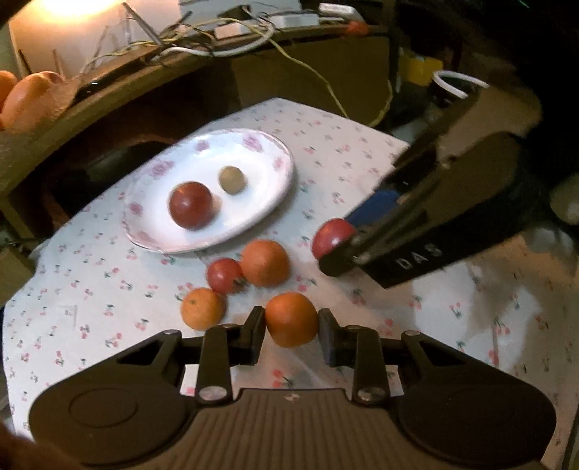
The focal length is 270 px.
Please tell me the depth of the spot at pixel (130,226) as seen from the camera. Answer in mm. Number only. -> 223
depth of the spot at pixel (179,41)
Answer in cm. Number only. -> 35.1
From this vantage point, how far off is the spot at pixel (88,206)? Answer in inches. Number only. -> 11.8
